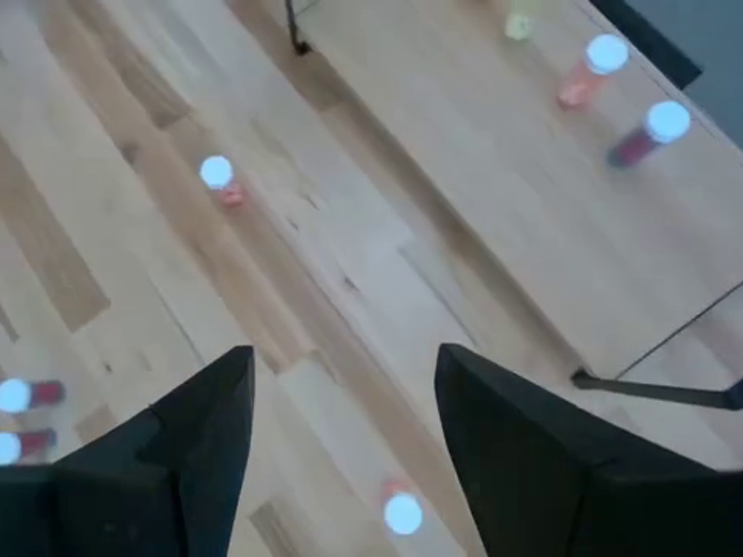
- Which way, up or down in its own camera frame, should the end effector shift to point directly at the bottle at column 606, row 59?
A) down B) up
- B)
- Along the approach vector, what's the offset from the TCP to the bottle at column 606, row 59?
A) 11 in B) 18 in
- A)
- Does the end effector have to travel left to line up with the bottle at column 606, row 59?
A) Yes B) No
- B)
